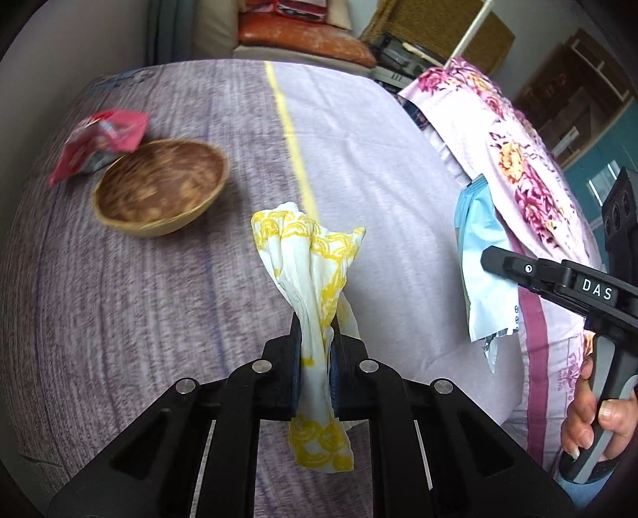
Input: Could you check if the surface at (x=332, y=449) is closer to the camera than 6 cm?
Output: no
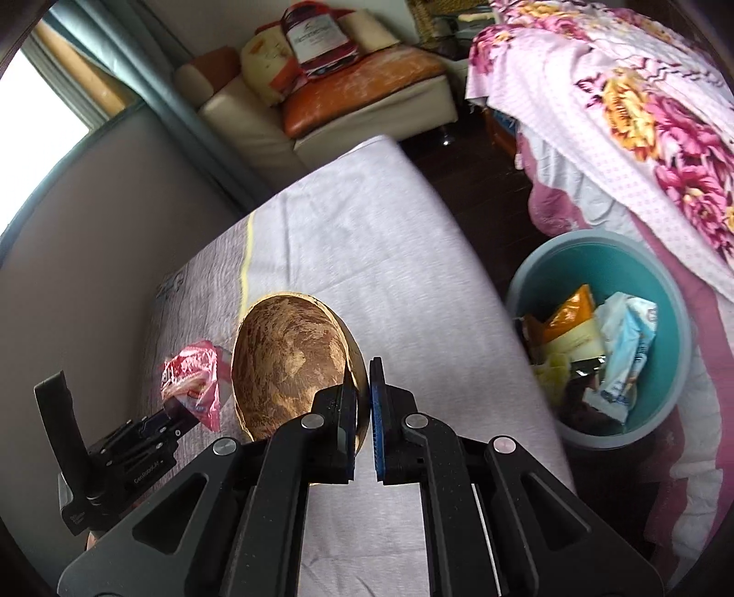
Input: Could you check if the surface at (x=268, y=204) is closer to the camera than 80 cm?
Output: yes
